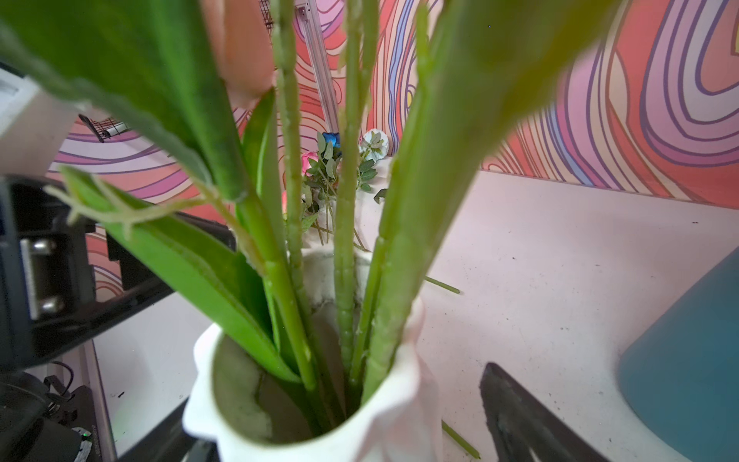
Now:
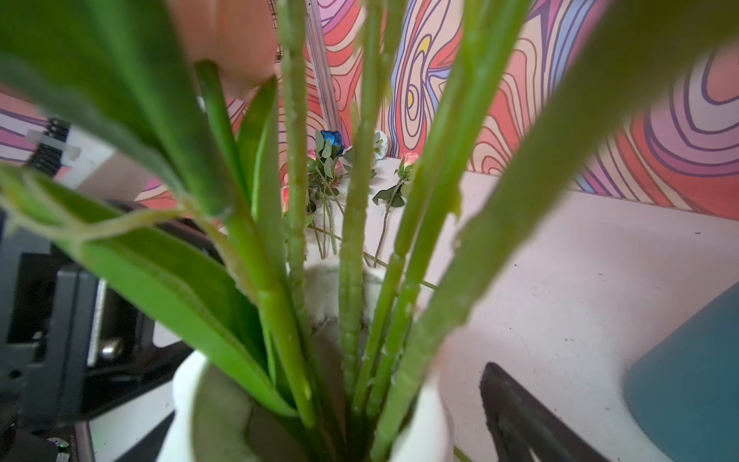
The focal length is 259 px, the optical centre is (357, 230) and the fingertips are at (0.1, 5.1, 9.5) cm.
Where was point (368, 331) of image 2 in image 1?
[361, 308]
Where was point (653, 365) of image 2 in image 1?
[641, 348]
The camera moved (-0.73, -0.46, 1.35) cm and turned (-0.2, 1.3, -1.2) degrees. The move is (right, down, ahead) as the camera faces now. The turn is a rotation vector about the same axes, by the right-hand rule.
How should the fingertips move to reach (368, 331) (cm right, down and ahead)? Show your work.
Same point in image 1: (361, 308)
Lens distortion: small
With the camera's turn undone = (361, 308) rotated by (0.2, -1.3, 1.2) degrees = (353, 307)
Shift in y = 307 - 331 = -24 px
Pixels from centre = 307 - 230 = 77 px
Depth = (focal length * move down - pixels from centre * move ahead) / shift = (259 * (-0.46) - 77 * 1.35) / (-24) = (-119.14 - 103.95) / (-24) = -223.09 / (-24) = 9.3 cm
Right of the camera ≈ 0.4 cm
Down from the camera ≈ 3.4 cm
From the fingertips = (right, down, depth) - fingertips = (0.4, 3.4, 9.3) - (0.1, 5.1, 9.5) = (0.3, -1.7, -0.2) cm
If I closed now, would that point be between the fingertips? maybe
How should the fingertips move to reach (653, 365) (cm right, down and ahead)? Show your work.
Same point in image 1: (641, 348)
Lens distortion: small
With the camera's turn undone = (641, 348) rotated by (0.2, -1.3, 1.2) degrees = (626, 350)
Shift in x = 626 - 653 = -27 px
Pixels from centre = 626 - 357 = 269 px
Depth = (focal length * move right - pixels from centre * move ahead) / shift = (259 * (-0.73) - 269 * 1.35) / (-27) = (-189.07 - 363.15) / (-27) = -552.22 / (-27) = 20.5 cm
Right of the camera ≈ 23.5 cm
Down from the camera ≈ 9.9 cm
From the fingertips = (right, down, depth) - fingertips = (23.5, 9.9, 20.5) - (0.1, 5.1, 9.5) = (23.4, 4.8, 11.0) cm
If I closed now, would that point be between the fingertips? no
